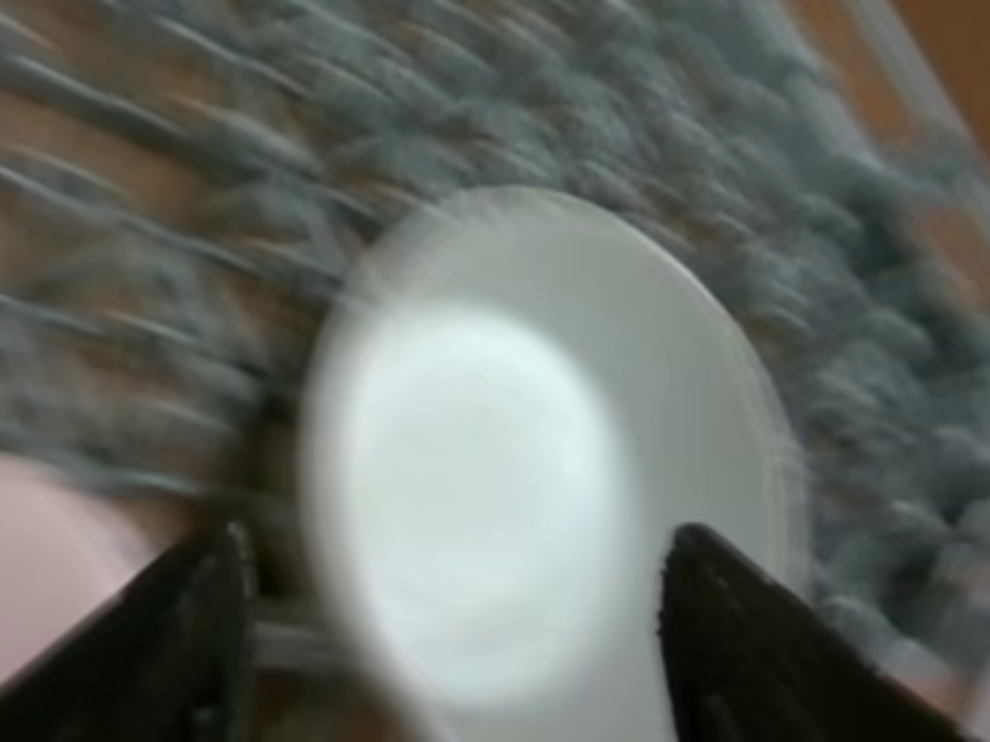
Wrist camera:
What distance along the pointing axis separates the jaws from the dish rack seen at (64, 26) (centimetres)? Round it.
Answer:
22 cm
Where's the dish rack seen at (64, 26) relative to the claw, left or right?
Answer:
left
